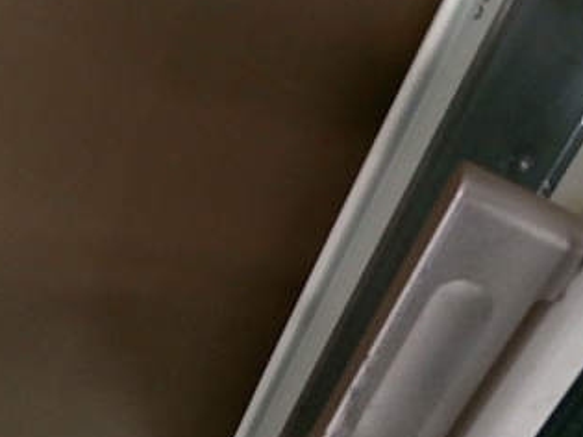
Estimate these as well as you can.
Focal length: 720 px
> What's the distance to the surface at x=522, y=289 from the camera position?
13.5cm
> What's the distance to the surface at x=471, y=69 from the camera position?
25.1cm
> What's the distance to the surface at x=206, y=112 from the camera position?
28.8cm
